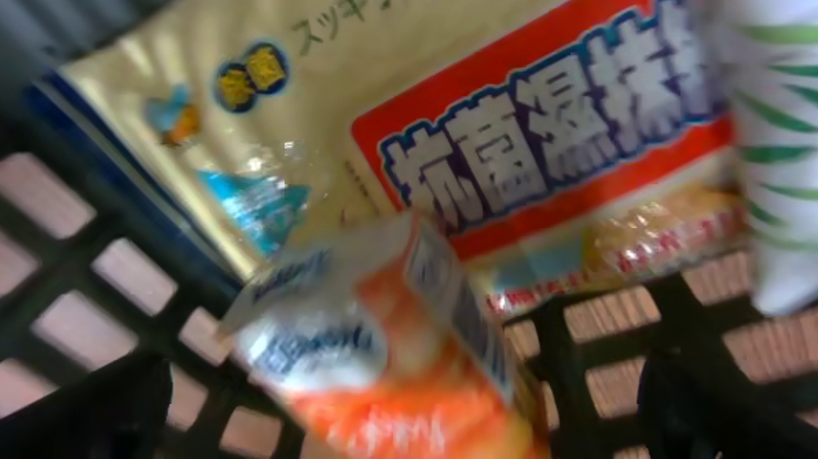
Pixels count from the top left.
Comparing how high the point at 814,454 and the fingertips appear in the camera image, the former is lower.
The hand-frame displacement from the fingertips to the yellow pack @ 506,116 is 2.4cm right, 4.9cm up and 2.3cm forward.
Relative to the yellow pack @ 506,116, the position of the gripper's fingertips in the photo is lower.
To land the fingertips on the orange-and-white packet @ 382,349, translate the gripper 0.1cm left, 1.4cm up and 0.8cm back.
